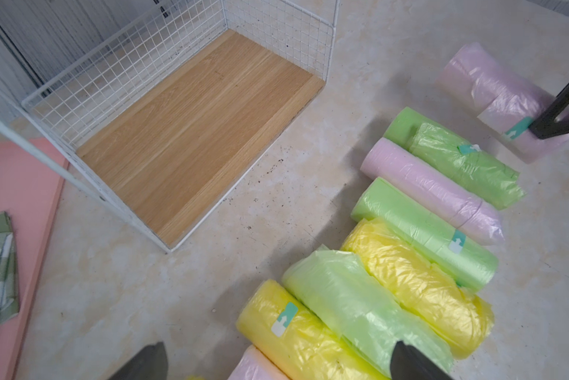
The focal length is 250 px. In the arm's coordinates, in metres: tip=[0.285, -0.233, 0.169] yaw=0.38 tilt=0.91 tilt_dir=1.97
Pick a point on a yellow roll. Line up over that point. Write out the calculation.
Yellow roll: pixel (318, 361)
Where the gripper would land: (275, 345)
Offset right in the image ≈ 0.033 m
Offset up in the image ≈ -0.010 m
Image right, in the arm's axes = (cos(yaw), sin(yaw)) = (cos(0.38), sin(0.38)) = (0.929, 0.371)
Image up, in the arm's axes = (-sin(yaw), cos(yaw)) = (-0.371, 0.929)
Move = offset right · image right + offset up · image up = 0.033 · (0.929, 0.371) + (-0.010) · (-0.371, 0.929) = (0.034, 0.003) m
Goal = tip + move = (0.285, -0.233) + (0.034, 0.003) = (0.319, -0.230) m
Length of the move = √(0.034² + 0.003²) = 0.034 m
Lined up before moving (within 0.02 m)? 0.034 ≥ 0.02, so no
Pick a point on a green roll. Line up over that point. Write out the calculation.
Green roll: pixel (441, 242)
Where the gripper would land: (275, 345)
Offset right in the image ≈ 0.150 m
Offset up in the image ≈ 0.077 m
Image right, in the arm's axes = (cos(yaw), sin(yaw)) = (cos(0.38), sin(0.38)) = (0.929, 0.371)
Image up, in the arm's axes = (-sin(yaw), cos(yaw)) = (-0.371, 0.929)
Move = offset right · image right + offset up · image up = 0.150 · (0.929, 0.371) + 0.077 · (-0.371, 0.929) = (0.111, 0.127) m
Goal = tip + move = (0.285, -0.233) + (0.111, 0.127) = (0.396, -0.106) m
Length of the move = √(0.111² + 0.127²) = 0.169 m
Lined up before moving (within 0.02 m)? 0.169 ≥ 0.02, so no
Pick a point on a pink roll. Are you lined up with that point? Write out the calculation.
Pink roll: pixel (458, 207)
Where the gripper would land: (275, 345)
Offset right in the image ≈ 0.178 m
Offset up in the image ≈ 0.111 m
Image right, in the arm's axes = (cos(yaw), sin(yaw)) = (cos(0.38), sin(0.38)) = (0.929, 0.371)
Image up, in the arm's axes = (-sin(yaw), cos(yaw)) = (-0.371, 0.929)
Move = offset right · image right + offset up · image up = 0.178 · (0.929, 0.371) + 0.111 · (-0.371, 0.929) = (0.124, 0.169) m
Goal = tip + move = (0.285, -0.233) + (0.124, 0.169) = (0.409, -0.064) m
Length of the move = √(0.124² + 0.169²) = 0.210 m
Lined up (within 0.02 m)? 0.210 ≥ 0.02, so no
